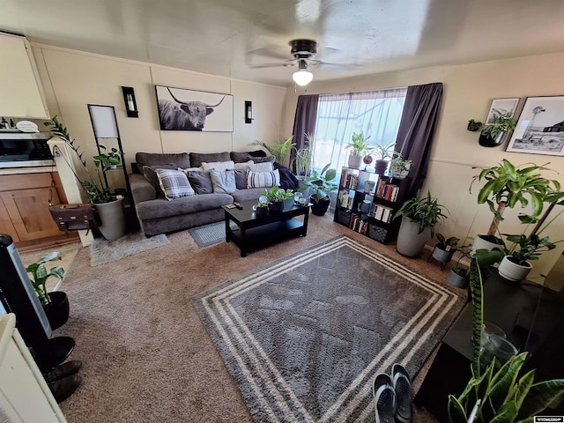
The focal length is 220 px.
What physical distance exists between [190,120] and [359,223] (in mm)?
3097

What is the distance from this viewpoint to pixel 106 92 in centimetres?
290

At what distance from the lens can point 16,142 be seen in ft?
7.27

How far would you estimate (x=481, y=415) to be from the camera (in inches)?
29.6

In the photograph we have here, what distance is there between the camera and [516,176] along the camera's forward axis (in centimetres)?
167

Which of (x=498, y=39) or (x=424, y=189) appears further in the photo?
(x=424, y=189)

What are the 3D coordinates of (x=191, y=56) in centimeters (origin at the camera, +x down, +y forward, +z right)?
(-183, 262, -107)

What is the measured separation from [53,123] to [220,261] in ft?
8.40

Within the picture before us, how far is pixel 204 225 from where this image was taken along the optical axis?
317 cm

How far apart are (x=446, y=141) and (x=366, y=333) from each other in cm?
231

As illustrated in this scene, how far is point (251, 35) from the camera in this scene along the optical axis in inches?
72.6

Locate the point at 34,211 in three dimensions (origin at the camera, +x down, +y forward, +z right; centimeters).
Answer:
(0, 239, -267)

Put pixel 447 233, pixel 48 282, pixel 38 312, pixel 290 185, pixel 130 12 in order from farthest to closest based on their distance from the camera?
pixel 290 185 → pixel 447 233 → pixel 48 282 → pixel 130 12 → pixel 38 312

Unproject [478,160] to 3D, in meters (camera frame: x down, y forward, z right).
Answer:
(-0.54, 2.35, 2.08)

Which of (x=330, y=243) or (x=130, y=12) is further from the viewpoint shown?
(x=330, y=243)

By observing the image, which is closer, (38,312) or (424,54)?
(38,312)

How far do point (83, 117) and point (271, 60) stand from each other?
251cm

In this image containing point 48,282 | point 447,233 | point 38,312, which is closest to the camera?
point 38,312

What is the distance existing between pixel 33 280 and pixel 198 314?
1149 mm

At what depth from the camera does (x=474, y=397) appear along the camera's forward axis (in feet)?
2.80

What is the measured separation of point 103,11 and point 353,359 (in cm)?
297

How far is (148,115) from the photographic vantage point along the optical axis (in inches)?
128

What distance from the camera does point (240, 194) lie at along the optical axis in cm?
334
